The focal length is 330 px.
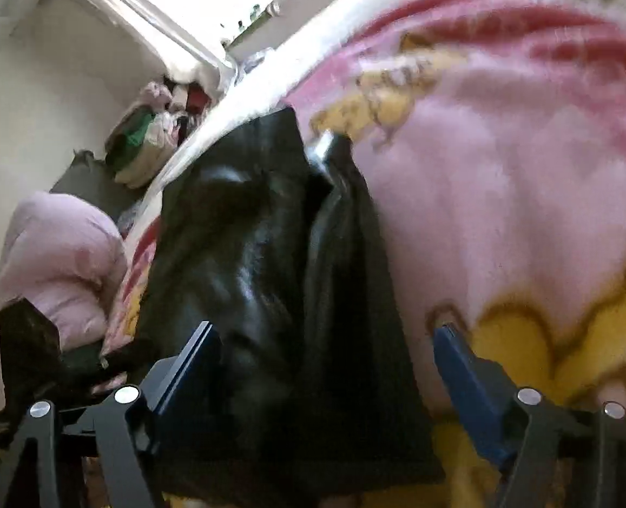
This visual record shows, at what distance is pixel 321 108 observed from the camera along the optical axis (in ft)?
1.441

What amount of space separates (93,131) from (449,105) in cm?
301.3

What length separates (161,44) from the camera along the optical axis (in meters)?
2.029

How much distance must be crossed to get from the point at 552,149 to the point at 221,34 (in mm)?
3028

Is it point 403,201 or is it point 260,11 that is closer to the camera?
point 403,201

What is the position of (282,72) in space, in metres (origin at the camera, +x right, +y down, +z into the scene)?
(-0.098, -0.549, 0.901)

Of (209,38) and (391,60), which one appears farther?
(209,38)

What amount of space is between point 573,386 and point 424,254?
4.34 inches

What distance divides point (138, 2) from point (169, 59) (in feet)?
2.040

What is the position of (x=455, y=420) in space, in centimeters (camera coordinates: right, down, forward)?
(6.1, 7.3, 12.2)

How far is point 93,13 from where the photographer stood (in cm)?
183.9

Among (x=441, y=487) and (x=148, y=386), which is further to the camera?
(x=441, y=487)

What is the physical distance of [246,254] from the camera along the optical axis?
17.4cm

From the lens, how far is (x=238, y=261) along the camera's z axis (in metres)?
0.174

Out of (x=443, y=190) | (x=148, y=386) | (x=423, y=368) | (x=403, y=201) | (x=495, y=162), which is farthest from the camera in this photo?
(x=403, y=201)

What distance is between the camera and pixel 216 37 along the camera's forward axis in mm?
2303

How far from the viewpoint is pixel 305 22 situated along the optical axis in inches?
85.26

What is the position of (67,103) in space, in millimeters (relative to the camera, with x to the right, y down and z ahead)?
(-2198, -1300, 2118)

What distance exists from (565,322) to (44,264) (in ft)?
3.582

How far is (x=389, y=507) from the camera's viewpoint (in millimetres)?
118

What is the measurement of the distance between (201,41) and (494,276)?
276.5 cm

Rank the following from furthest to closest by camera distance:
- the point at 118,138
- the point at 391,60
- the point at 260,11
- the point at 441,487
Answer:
1. the point at 260,11
2. the point at 118,138
3. the point at 391,60
4. the point at 441,487

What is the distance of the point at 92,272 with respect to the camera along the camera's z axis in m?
0.874
